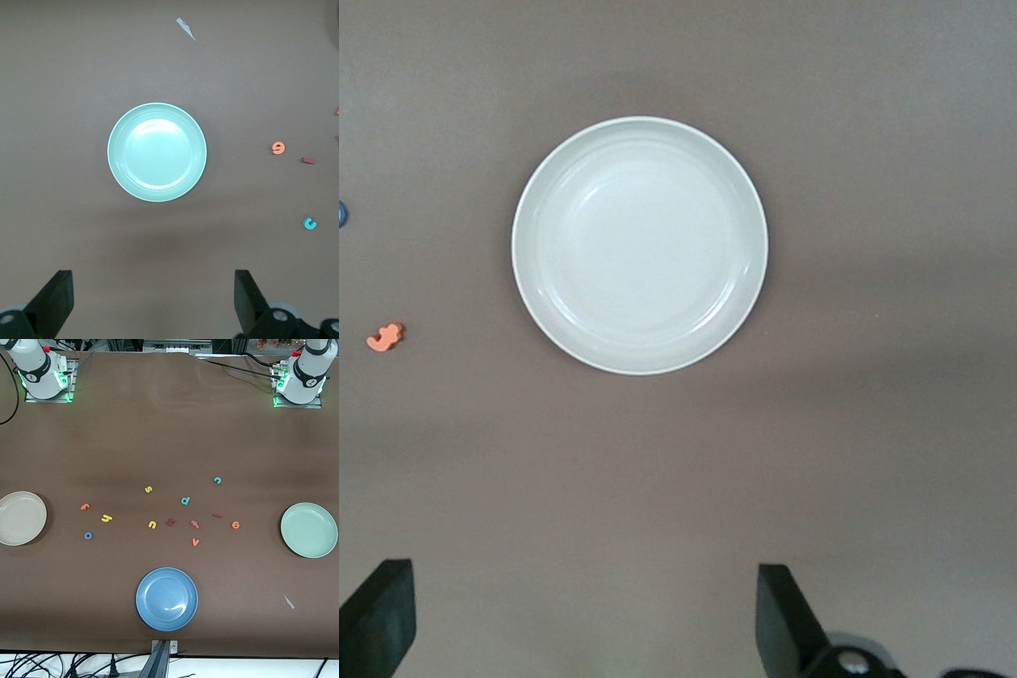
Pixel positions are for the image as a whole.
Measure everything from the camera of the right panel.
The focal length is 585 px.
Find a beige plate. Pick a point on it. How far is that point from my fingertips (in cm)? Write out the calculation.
Where the fingertips would meet: at (590, 576), depth ≈ 16.4 cm
Beige plate: at (639, 246), depth ≈ 46.8 cm
Forward = object depth − fingertip depth = 46.8 − 16.4 = 30.4 cm
Right of the fingertips ≈ 1.9 cm
Down from the fingertips ≈ -15.4 cm
Total distance = √(forward² + right² + down²) = √(30.4² + 1.9² + (-15.4)²) = 34.1 cm
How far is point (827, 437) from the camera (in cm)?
52.4
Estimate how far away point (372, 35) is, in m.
0.43
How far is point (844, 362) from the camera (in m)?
0.50
